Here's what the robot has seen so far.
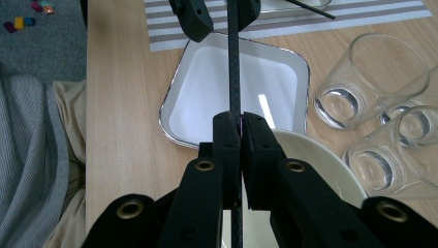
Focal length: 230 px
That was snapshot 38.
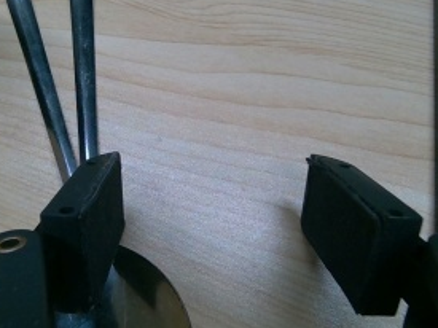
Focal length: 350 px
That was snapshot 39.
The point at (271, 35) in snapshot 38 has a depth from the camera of 0.318 metres.
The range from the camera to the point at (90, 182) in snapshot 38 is 0.216 metres.
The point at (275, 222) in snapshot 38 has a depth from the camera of 0.075 metres.
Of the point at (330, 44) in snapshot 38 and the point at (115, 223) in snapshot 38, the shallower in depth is the point at (115, 223) in snapshot 38.
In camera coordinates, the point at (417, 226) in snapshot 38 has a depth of 0.053 metres.
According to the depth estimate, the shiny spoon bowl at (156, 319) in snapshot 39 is 0.080 metres from the camera.
